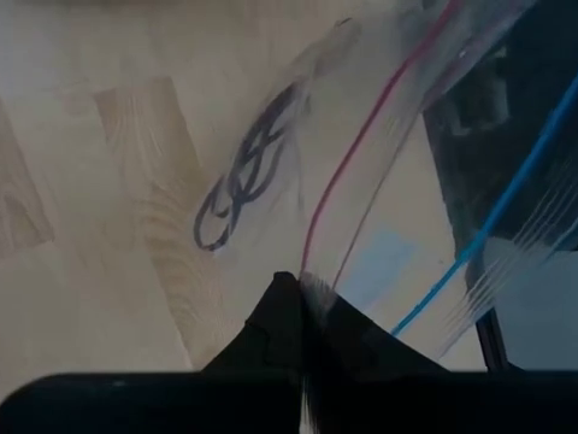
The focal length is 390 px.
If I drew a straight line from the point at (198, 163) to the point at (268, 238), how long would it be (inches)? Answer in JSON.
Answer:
{"answer_in": 2.4}
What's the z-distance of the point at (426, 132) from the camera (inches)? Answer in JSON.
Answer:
{"answer_in": 11.0}
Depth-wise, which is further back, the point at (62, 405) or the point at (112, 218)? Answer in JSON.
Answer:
{"answer": "point at (112, 218)"}
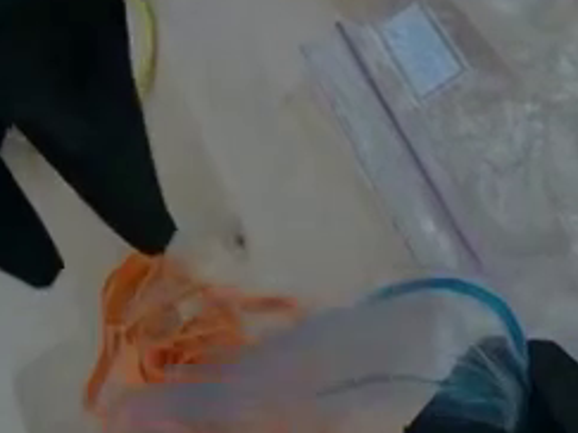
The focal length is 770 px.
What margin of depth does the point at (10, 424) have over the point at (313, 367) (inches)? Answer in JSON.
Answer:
{"answer_in": 2.4}
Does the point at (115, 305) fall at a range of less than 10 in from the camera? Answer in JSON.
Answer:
{"answer": false}
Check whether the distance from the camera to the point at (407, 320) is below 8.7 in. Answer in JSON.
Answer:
{"answer": false}
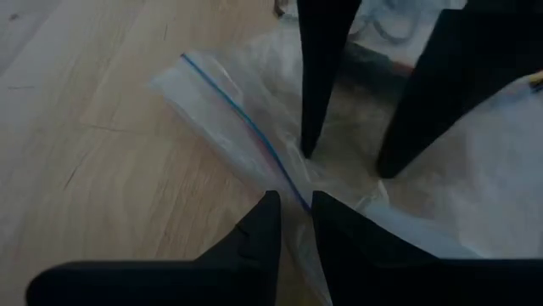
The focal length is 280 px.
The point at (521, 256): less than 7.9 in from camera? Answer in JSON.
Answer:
{"answer": true}
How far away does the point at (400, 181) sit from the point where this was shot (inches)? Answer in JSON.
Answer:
{"answer_in": 5.0}
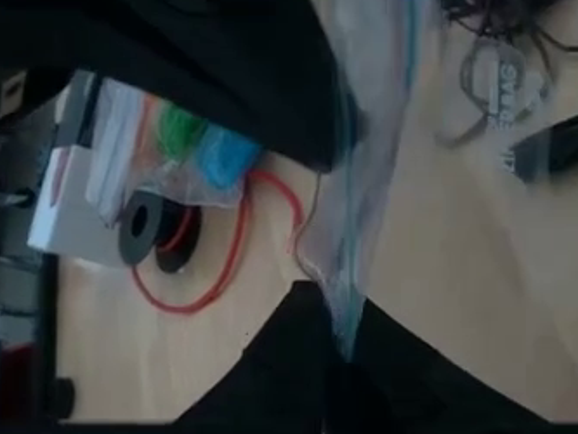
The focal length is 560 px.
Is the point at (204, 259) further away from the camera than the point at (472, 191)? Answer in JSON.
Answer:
{"answer": true}
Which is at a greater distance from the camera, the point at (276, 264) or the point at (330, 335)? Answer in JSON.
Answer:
{"answer": "point at (276, 264)"}
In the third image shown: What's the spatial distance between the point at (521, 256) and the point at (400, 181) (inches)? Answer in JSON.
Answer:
{"answer_in": 2.3}
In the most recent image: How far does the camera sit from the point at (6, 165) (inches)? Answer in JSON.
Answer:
{"answer_in": 152.5}
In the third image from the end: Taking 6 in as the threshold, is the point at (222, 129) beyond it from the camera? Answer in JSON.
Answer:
{"answer": true}
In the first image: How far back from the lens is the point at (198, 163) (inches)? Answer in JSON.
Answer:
{"answer_in": 8.8}
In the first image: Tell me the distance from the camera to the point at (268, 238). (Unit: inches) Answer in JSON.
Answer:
{"answer_in": 9.4}
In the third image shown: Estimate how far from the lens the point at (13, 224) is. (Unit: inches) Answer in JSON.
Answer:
{"answer_in": 3.8}
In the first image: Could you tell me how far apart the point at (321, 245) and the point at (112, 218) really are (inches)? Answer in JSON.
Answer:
{"answer_in": 5.0}
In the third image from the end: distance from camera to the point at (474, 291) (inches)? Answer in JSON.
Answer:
{"answer_in": 10.7}
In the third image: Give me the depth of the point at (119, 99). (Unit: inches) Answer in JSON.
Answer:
{"answer_in": 5.1}
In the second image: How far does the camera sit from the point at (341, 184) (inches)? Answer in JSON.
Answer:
{"answer_in": 12.8}
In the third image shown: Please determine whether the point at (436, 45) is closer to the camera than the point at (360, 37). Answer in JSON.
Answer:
{"answer": true}
